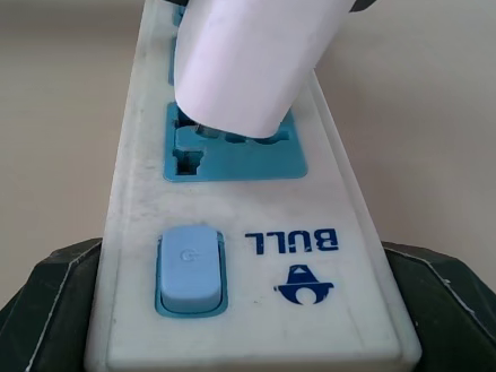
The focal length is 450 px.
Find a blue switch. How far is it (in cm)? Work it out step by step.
Pixel: (188, 269)
Opposite edges: (157, 271), (224, 271)
Size in pixels = 224 - 157 = 67 px
Physical size ~ 1.2 cm
Distance = focal length * physical size / size in pixels = 450 * 1.2 / 67 = 8.1 cm
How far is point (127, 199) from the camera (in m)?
0.10
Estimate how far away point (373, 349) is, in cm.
7.1
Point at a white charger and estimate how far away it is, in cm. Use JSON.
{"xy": [258, 32], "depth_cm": 7.6}
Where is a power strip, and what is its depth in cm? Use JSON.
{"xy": [241, 282], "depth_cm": 8.0}
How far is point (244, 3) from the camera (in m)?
0.07
